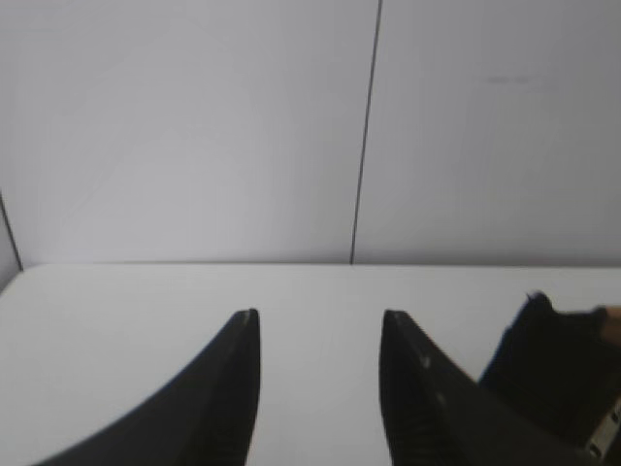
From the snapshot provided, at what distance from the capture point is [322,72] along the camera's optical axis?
1.685 ft

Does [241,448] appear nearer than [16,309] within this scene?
Yes

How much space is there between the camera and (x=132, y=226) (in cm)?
59.2

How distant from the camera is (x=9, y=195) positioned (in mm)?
565

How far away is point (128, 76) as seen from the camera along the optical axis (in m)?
0.509

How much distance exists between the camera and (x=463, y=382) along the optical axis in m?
0.085

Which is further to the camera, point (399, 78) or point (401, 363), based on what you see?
point (399, 78)

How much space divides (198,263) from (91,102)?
0.755 feet

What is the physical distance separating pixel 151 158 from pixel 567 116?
478 millimetres

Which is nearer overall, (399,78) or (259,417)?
(259,417)

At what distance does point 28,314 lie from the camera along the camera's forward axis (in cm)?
52.2

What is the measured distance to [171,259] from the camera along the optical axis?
0.618m

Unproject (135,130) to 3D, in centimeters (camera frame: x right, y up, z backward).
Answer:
(-19.6, 9.7, -53.6)

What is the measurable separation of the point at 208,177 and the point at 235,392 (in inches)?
19.47

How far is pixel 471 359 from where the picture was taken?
483 mm

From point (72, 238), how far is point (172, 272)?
0.128 metres

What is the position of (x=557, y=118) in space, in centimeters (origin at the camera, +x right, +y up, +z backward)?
(28.2, 11.2, -55.1)

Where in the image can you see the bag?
(553, 369)
